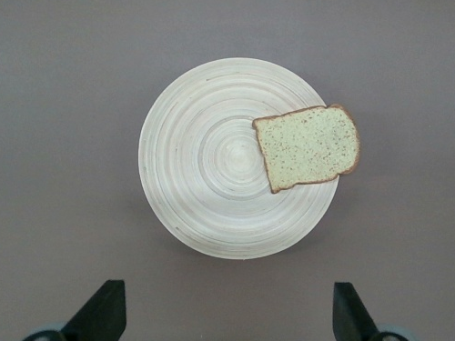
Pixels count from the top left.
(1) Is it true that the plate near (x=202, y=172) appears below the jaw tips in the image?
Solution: no
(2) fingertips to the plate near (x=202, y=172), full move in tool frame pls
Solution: left: 6.8cm, up: 0.3cm, forward: 38.2cm
